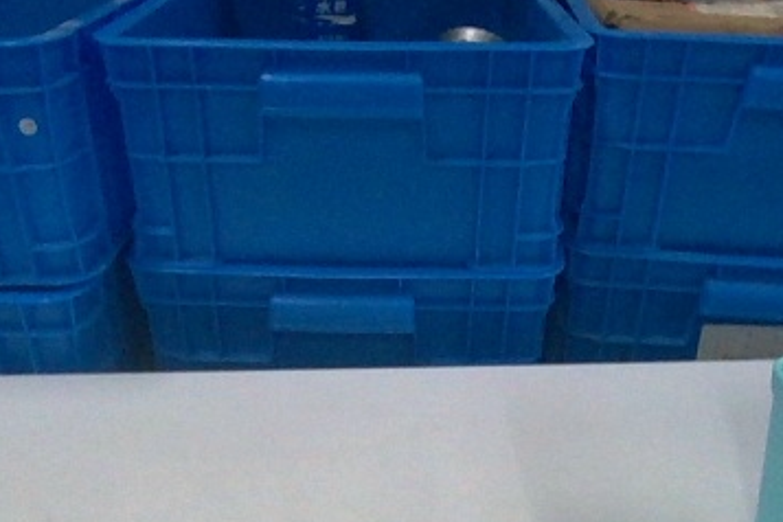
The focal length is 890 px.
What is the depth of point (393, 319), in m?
0.633
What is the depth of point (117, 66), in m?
0.557
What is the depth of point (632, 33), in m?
0.592
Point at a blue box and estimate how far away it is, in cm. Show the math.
Location: (235, 314)
Opposite edges: (150, 315), (545, 315)
Apparent span = 545 − 150 = 395 px
Physical span ≈ 29.0 cm
Depth = focal length × physical span ÷ apparent span = 890 × 29.0 ÷ 395 = 65.3 cm
